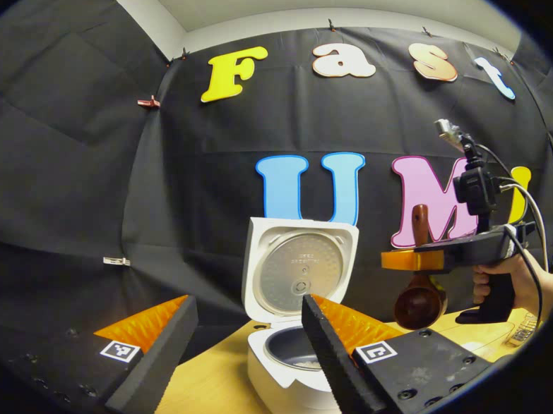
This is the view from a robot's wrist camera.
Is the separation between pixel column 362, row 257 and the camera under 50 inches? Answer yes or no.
Yes
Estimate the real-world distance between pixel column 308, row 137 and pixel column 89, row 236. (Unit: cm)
Best guess: 76.5 centimeters.
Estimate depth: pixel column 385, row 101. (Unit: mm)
Roughly 628 millimeters from the viewpoint.
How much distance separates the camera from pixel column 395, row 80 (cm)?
Somewhere near 61.7 centimeters.
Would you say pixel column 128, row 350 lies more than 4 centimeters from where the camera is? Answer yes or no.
Yes
